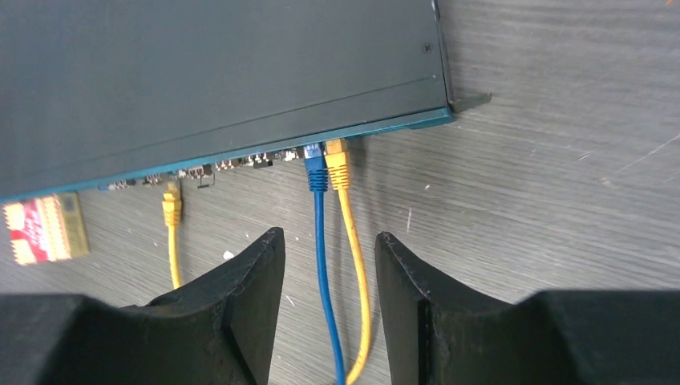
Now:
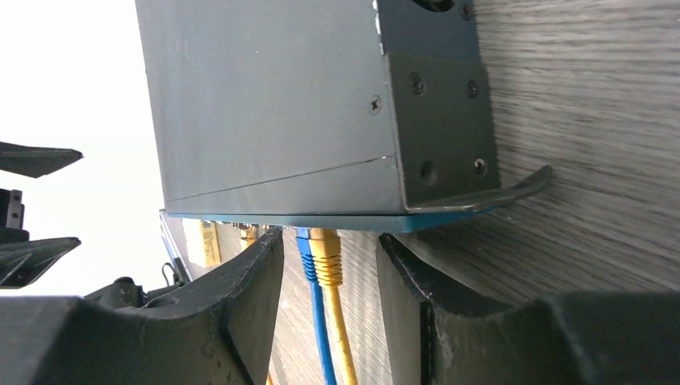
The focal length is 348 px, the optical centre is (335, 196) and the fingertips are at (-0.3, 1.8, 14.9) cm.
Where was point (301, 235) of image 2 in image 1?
[315, 155]
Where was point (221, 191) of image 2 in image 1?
[193, 135]
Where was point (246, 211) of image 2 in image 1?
[244, 144]
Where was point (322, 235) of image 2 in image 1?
[341, 148]
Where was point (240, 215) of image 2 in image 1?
[228, 152]
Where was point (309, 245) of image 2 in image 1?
[324, 160]
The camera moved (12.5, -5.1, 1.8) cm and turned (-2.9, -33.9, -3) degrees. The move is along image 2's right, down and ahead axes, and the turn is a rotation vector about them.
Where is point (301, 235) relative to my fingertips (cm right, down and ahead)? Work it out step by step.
Same point in image 1: (315, 155)
Lens distortion: small
Corrected for the turn = (315, 155) rotated by (2.9, 33.9, 3) degrees = (545, 133)
Parallax in x = 545 - 301 = 244 px
Pixels from centre = 545 - 335 = 210 px
Depth = (focal length * move right - pixels from centre * move ahead) / parallax = (348 * 12.5 - 210 * 1.8) / 244 = (4350 - 378) / 244 = 3972 / 244 = 16.3 cm
Right of the camera = (x - centre x) * depth / focal length = (301 - 335) * 16.3 / 348 = -1.6 cm
Down from the camera = (y - centre y) * depth / focal length = (235 - 196) * 16.3 / 348 = 1.8 cm
From the fingertips = (right, down, depth) - fingertips = (-1.6, 1.8, 16.3) - (-0.3, 1.8, 14.9) = (-1.3, 0.0, 1.4) cm
If I closed now, would that point be between the fingertips? maybe
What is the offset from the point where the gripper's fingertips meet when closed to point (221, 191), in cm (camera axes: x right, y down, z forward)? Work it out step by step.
Same point in image 1: (193, 135)
Lens distortion: small
Corrected for the turn = (193, 135) rotated by (2.9, 33.9, 3) degrees = (410, 118)
Parallax in x = 410 - 221 = 189 px
Pixels from centre = 410 - 335 = 75 px
Depth = (focal length * move right - pixels from centre * move ahead) / parallax = (348 * 12.5 - 75 * 1.8) / 189 = (4350 - 135) / 189 = 4215 / 189 = 22.3 cm
Right of the camera = (x - centre x) * depth / focal length = (221 - 335) * 22.3 / 348 = -7.3 cm
Down from the camera = (y - centre y) * depth / focal length = (191 - 196) * 22.3 / 348 = -0.3 cm
From the fingertips = (right, down, depth) - fingertips = (-7.3, -0.3, 22.3) - (-0.3, 1.8, 14.9) = (-7.0, -2.1, 7.4) cm
If I closed now, would that point be between the fingertips? no
